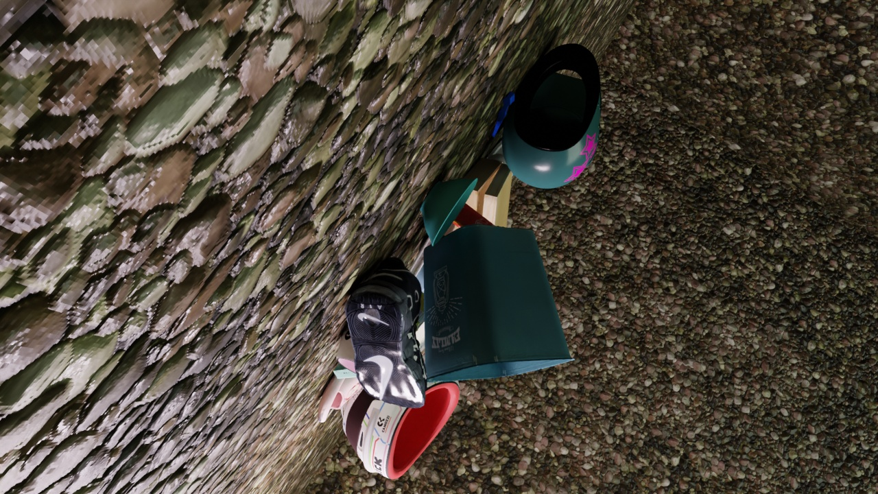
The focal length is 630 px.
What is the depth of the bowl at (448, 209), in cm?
94.8
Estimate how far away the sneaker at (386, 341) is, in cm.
93.7
